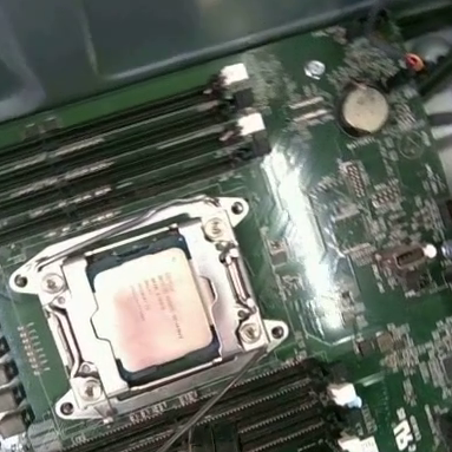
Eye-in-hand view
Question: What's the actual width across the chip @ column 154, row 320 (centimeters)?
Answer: 4 centimeters

